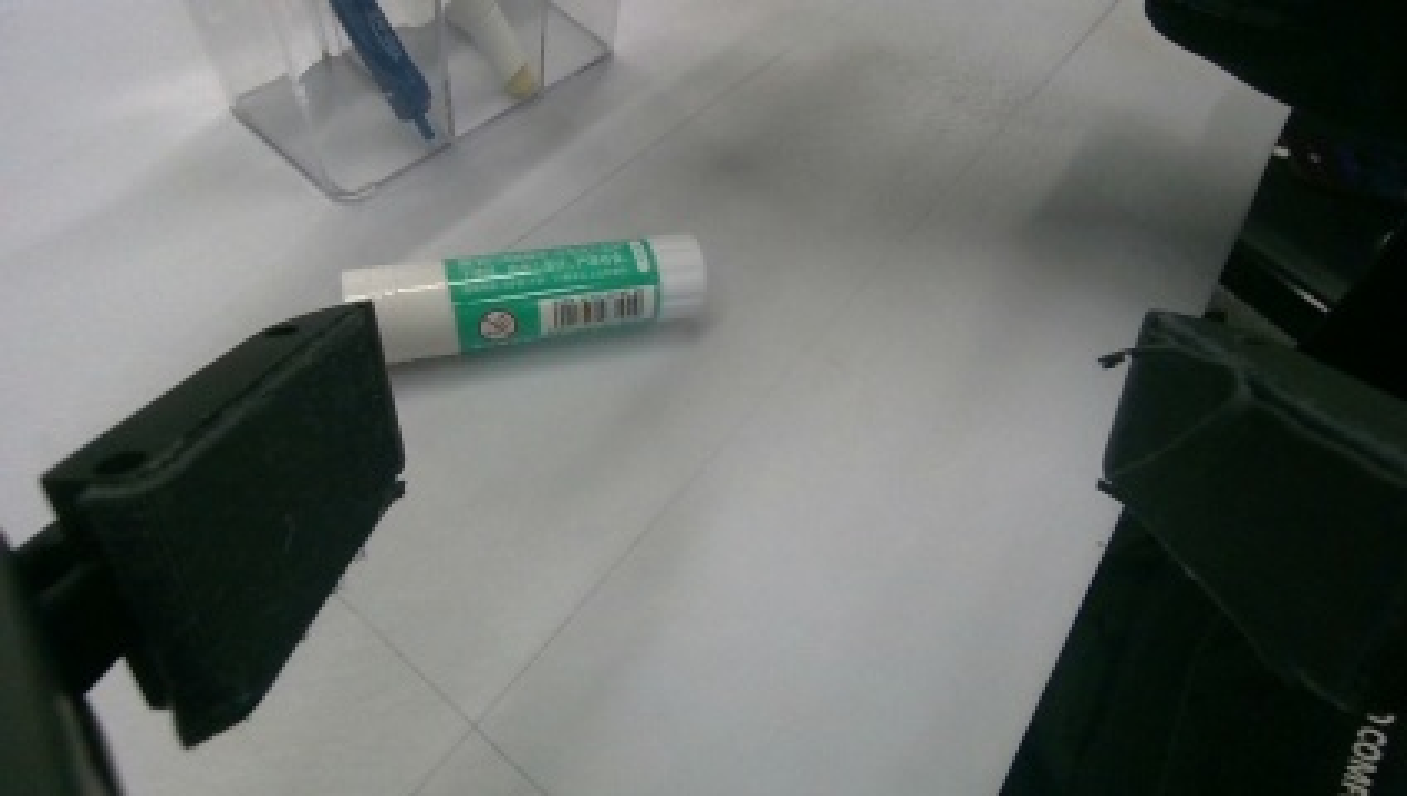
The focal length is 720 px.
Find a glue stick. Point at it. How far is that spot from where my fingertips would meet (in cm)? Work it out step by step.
Where the fingertips would meet: pixel (735, 367), depth ≈ 10.8 cm
Glue stick: pixel (462, 306), depth ≈ 18.6 cm
Forward = object depth - fingertip depth = 18.6 - 10.8 = 7.8 cm
Right of the fingertips ≈ -6.7 cm
Down from the fingertips ≈ -1.9 cm
Total distance = √(forward² + right² + down²) = √(7.8² + (-6.7)² + (-1.9)²) = 10.5 cm
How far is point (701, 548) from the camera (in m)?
0.192
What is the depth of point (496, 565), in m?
0.178
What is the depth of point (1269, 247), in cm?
68.7
